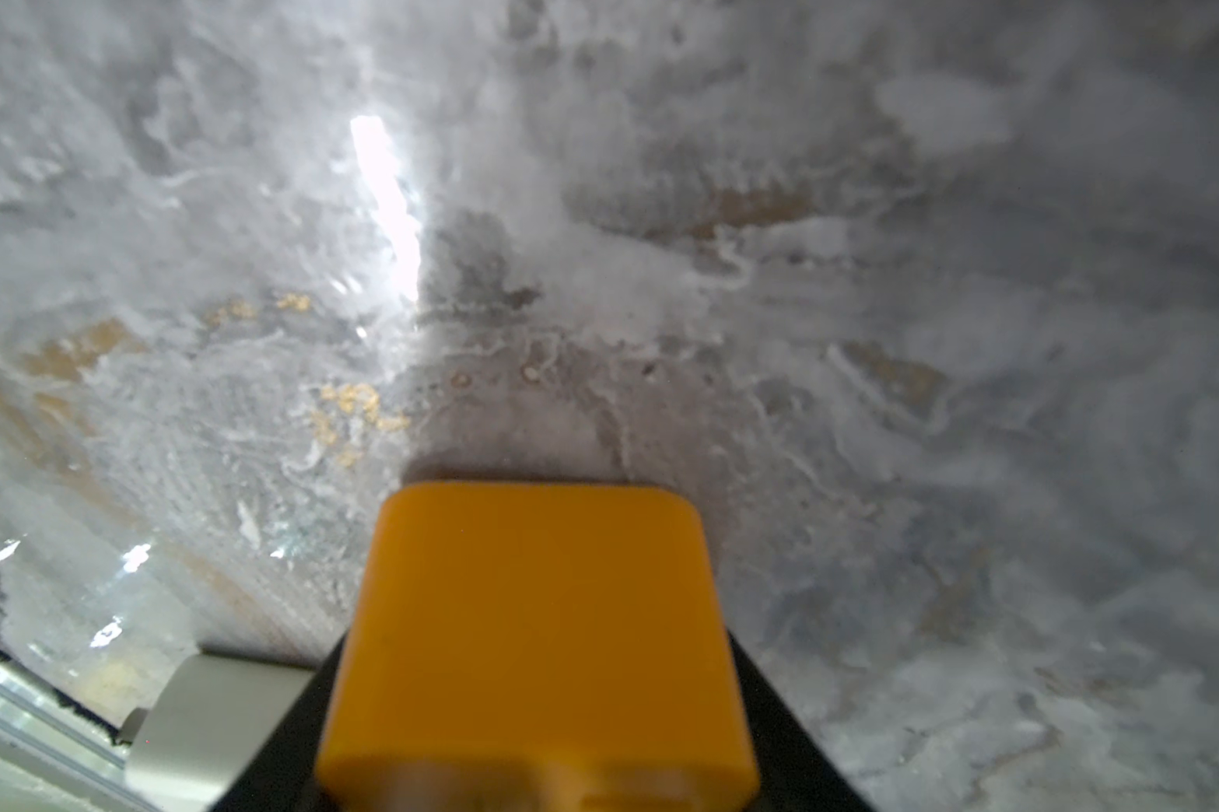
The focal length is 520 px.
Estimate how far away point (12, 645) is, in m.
0.146
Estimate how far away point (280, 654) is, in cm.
12.3
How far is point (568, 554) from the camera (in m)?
0.066
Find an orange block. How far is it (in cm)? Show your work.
Location: (534, 706)
Opposite edges: (341, 661), (731, 661)
Span in pixels = 731 - 341 = 390 px
True span ≈ 4.4 cm
Depth = focal length × true span / span in pixels = 520 × 4.4 / 390 = 5.9 cm
